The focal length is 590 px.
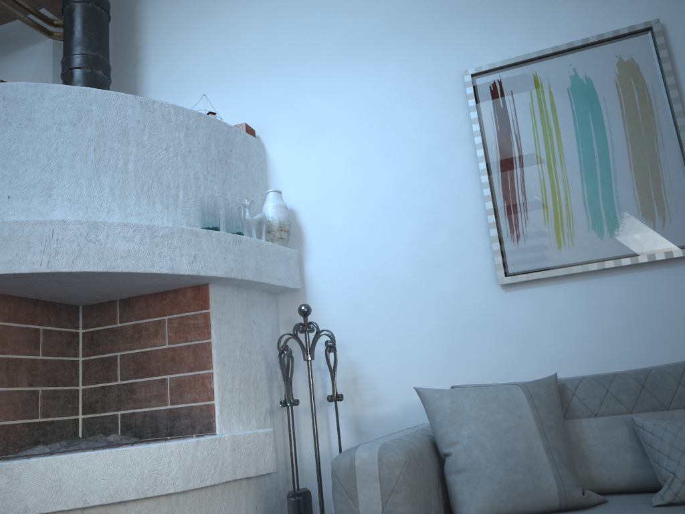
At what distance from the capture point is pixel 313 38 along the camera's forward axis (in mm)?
3625

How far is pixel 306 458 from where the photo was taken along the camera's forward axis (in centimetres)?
314

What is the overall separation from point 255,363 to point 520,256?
1438mm

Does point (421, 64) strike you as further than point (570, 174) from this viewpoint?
Yes

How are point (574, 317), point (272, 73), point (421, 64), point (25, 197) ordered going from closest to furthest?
point (25, 197) → point (574, 317) → point (421, 64) → point (272, 73)

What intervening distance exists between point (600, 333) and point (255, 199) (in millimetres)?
1936

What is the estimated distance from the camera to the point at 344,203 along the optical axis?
3.35 m

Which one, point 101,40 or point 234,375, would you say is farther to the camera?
point 101,40

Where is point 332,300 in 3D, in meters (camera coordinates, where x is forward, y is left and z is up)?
(3.26, 0.05, -0.24)

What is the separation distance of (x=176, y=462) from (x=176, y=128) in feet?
5.28

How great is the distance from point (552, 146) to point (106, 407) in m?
2.58

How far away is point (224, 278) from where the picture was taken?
2.83 metres

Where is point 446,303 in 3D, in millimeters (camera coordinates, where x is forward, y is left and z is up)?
(3044, -534, -239)

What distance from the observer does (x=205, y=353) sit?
2.83 metres

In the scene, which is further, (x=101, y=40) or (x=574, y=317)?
(x=101, y=40)

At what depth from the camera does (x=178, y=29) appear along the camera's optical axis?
4.00 metres

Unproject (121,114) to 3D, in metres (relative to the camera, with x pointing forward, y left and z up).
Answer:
(2.85, 1.06, 0.68)

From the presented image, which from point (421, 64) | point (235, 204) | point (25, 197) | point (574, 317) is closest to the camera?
point (25, 197)

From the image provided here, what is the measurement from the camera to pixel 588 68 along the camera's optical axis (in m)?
2.99

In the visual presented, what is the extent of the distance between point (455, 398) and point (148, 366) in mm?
1593

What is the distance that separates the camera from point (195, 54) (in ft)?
12.8

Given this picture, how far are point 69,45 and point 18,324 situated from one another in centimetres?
184

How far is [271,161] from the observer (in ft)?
11.7
